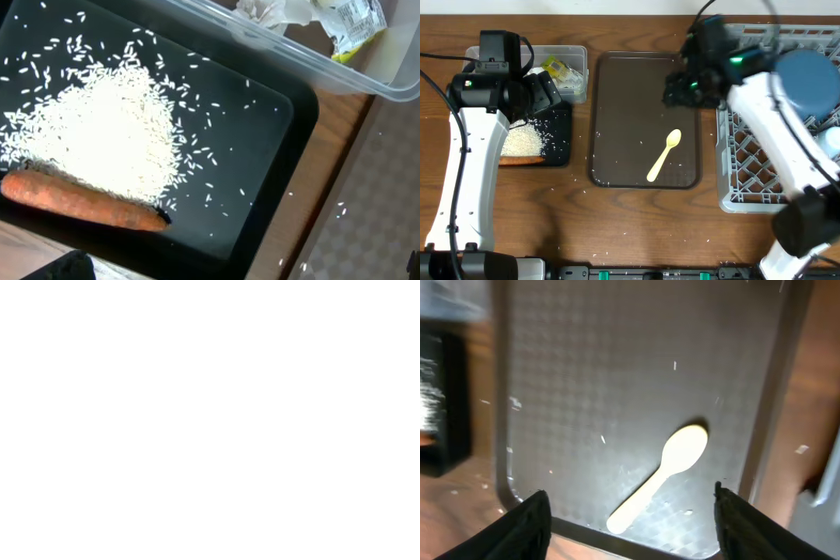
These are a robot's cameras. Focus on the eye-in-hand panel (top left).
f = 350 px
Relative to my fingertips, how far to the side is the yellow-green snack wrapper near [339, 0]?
74 mm right

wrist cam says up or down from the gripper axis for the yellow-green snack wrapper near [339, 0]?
up

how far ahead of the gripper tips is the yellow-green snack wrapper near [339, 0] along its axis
about 235 mm

